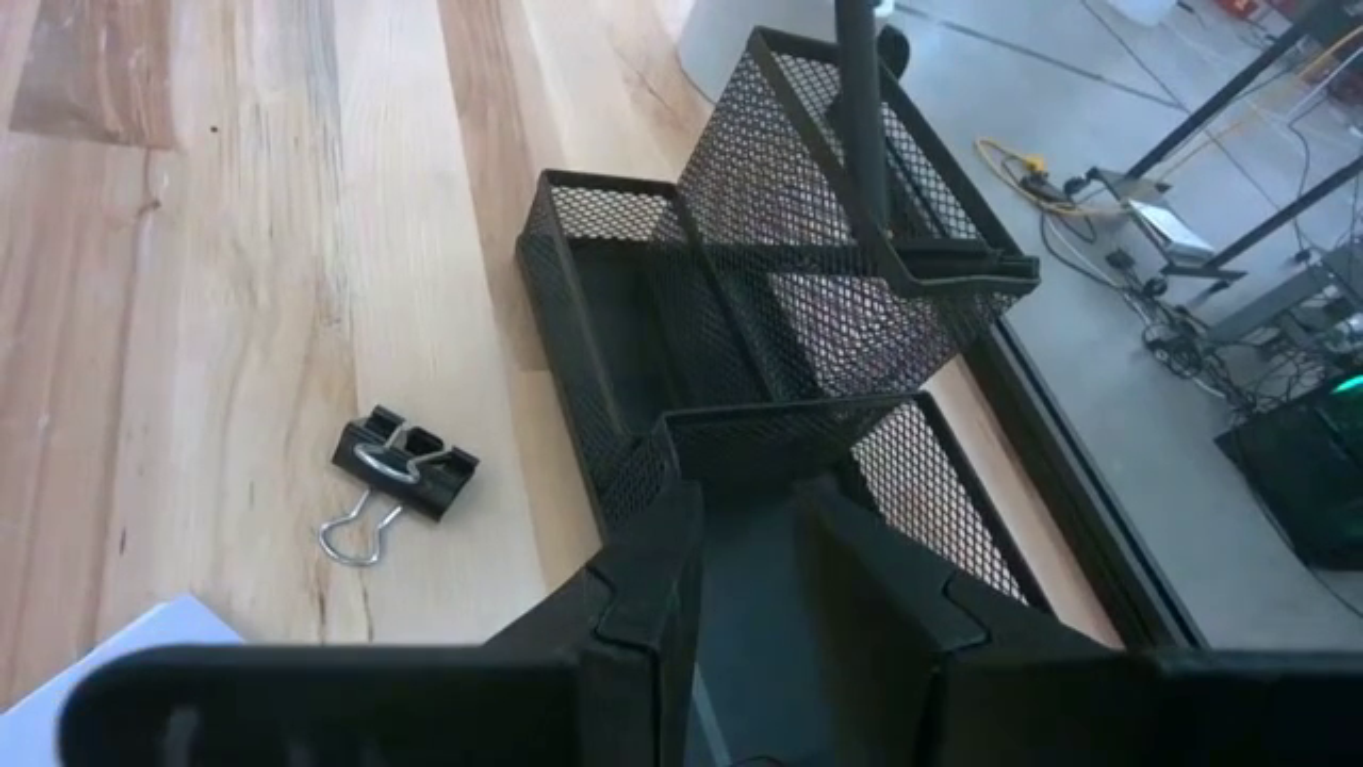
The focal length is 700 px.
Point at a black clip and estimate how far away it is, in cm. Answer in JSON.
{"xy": [395, 457], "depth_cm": 18.0}
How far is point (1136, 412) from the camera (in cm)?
210.0
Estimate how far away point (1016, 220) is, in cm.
247.5
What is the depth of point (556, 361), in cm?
22.3
